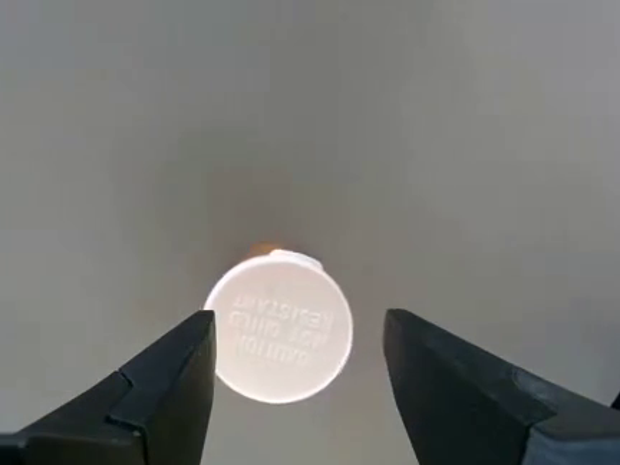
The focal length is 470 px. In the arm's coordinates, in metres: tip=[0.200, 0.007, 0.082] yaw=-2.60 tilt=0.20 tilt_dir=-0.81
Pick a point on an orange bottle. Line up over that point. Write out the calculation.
Orange bottle: pixel (280, 329)
Spot straight below the gripper: (309, 306)
Offset right in the image ≈ -0.009 m
Offset up in the image ≈ -0.007 m
Image right, in the arm's axes = (cos(yaw), sin(yaw)) = (cos(-2.60), sin(-2.60)) = (-0.857, -0.516)
Image up, in the arm's axes = (-sin(yaw), cos(yaw)) = (0.516, -0.857)
Move = offset right × image right + offset up × image up = -0.009 × (-0.857, -0.516) + (-0.007) × (0.516, -0.857) = (0.004, 0.011) m
New position = tip + move = (0.200, 0.007) + (0.004, 0.011) = (0.204, 0.018) m
Distance to move = √(0.004² + 0.011²) = 0.012 m
Lined up already (within 0.02 m)? 0.012 < 0.02, so yes
